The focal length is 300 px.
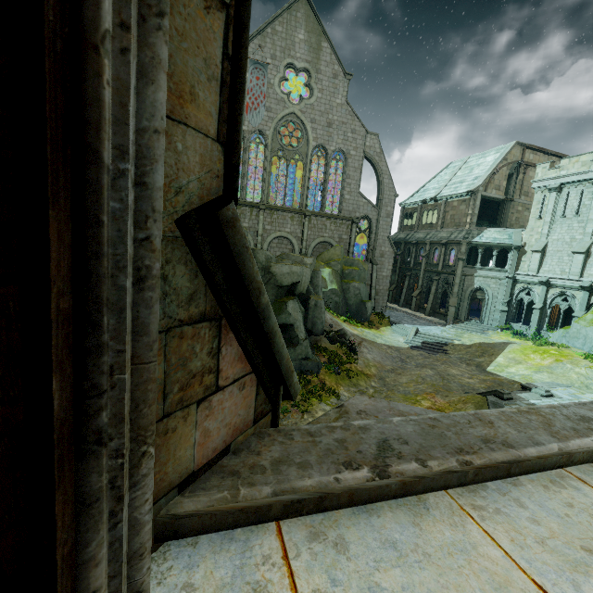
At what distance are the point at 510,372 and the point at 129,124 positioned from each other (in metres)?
25.8

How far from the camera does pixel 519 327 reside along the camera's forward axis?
29703 millimetres

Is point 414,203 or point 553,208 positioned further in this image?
point 414,203

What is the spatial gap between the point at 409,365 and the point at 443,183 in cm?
2804

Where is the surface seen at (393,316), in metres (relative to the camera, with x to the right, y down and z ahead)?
(11.42, 2.35, 34.97)

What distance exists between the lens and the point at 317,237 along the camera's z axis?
1287 inches

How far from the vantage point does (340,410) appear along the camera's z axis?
110 inches

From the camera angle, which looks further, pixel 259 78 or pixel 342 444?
pixel 259 78

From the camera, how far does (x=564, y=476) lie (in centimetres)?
252

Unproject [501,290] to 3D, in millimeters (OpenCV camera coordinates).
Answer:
(21447, -629, 30984)

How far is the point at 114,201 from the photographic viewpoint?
0.66 m

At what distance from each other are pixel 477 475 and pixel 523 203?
42343mm

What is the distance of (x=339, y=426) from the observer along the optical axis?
2498 millimetres

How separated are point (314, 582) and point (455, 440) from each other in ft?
5.19

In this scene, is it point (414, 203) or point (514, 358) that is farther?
point (414, 203)

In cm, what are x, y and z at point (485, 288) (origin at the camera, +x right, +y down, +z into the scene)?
(2015, -84, 3169)

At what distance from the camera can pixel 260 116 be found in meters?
29.1

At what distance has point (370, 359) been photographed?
72.5 ft

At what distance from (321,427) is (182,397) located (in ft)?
4.36

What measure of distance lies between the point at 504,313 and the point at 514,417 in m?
33.6

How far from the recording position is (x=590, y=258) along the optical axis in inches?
968

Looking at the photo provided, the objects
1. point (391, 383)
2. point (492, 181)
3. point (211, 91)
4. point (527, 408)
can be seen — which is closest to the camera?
point (211, 91)

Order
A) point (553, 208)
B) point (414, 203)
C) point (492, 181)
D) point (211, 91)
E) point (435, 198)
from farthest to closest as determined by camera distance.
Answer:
point (414, 203)
point (435, 198)
point (492, 181)
point (553, 208)
point (211, 91)
